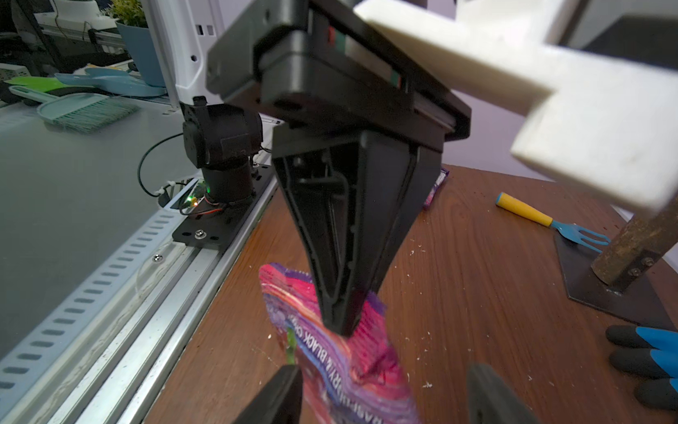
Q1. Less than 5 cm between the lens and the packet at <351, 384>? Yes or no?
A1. no

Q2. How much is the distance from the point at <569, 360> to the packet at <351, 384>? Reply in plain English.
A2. I get 33.2 cm.

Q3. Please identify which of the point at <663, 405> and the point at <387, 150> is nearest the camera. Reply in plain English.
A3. The point at <387, 150> is closer.

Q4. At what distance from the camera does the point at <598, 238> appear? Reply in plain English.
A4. The depth is 46.0 cm.

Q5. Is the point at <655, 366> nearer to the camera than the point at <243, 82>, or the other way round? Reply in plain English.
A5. The point at <243, 82>, by the look of it.

